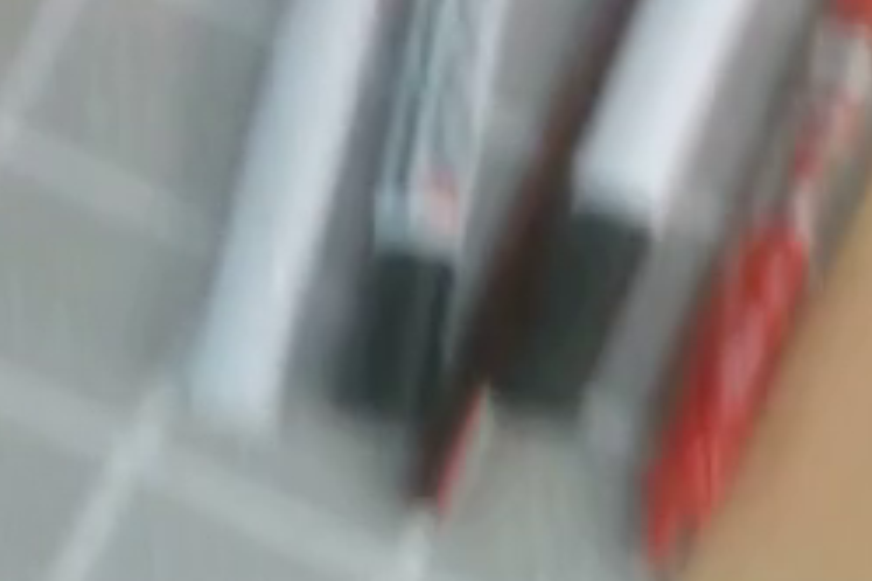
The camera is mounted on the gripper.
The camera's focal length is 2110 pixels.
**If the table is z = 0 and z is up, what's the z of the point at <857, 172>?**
~0.0 cm

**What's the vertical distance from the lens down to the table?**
~33.5 cm

